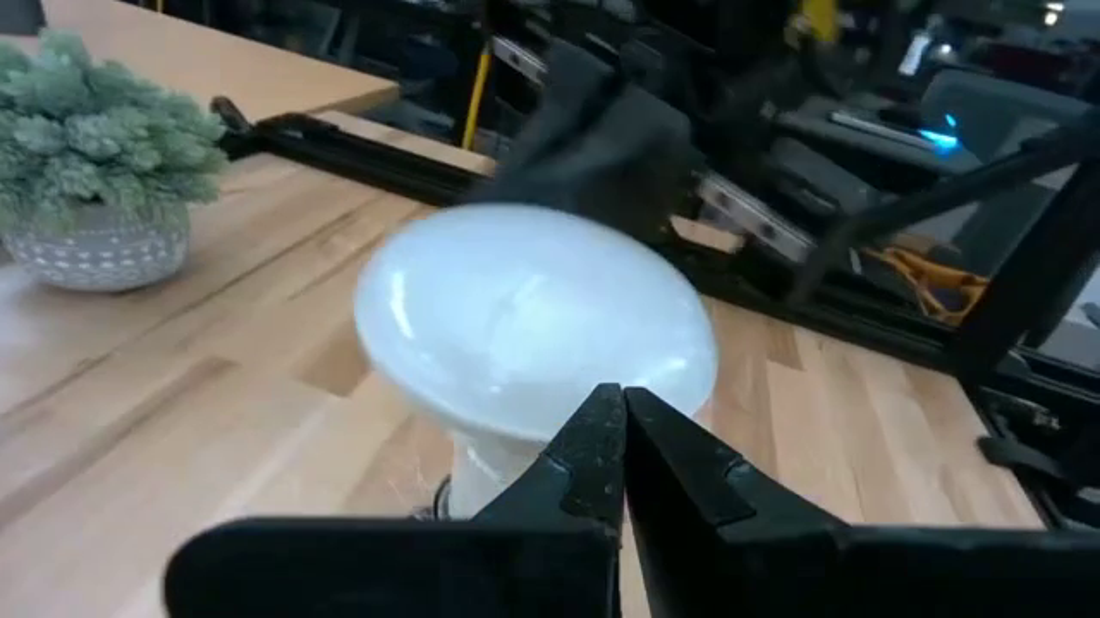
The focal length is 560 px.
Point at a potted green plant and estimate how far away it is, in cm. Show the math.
Location: (112, 157)
Edge pixels: (112, 62), (112, 289)
Size in the image = 289 - 62 = 227 px
Actual size: about 12.9 cm
Distance from the camera = focal length * actual size / size in the image = 560 * 12.9 / 227 = 31.8 cm
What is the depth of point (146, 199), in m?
0.307
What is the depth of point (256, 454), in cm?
27.7
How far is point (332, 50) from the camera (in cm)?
272.2
